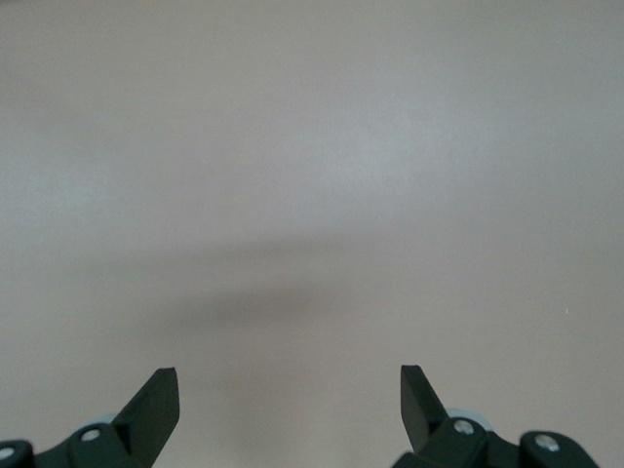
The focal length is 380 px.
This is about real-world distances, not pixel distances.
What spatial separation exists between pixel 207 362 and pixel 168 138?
1.220 feet

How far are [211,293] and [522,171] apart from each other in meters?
0.53

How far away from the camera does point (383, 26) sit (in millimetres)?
565

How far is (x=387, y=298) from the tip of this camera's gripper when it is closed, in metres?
0.46

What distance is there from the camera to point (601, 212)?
577mm

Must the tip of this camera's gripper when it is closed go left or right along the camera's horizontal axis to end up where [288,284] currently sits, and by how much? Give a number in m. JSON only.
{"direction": "left", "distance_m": 0.032}

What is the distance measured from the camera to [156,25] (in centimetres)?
58.2

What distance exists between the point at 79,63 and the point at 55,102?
0.245 feet

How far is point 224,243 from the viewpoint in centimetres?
61.0

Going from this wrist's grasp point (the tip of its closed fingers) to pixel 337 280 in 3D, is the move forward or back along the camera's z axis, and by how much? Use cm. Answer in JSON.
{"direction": "forward", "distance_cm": 44.3}

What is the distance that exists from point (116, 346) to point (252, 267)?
0.27 meters

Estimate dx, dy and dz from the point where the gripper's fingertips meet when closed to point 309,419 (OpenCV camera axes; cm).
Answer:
(0.3, 25.1, 47.1)

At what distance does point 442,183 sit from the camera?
1.917 feet

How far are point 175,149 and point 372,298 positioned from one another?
39.6cm

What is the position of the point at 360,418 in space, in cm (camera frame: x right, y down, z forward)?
(7.7, 30.8, 63.0)

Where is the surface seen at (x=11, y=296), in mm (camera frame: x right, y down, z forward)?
(-516, 104, 635)

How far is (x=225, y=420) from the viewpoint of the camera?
641mm

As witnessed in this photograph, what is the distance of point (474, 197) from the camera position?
0.58 metres

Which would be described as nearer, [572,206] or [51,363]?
[572,206]

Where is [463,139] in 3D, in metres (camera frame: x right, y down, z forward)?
(0.229, -0.147, 0.576)

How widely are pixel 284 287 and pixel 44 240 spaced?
1.343 feet

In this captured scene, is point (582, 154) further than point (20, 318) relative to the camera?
No

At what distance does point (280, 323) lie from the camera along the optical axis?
0.62 m

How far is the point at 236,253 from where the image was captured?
61.0 centimetres

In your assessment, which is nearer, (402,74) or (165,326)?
(402,74)
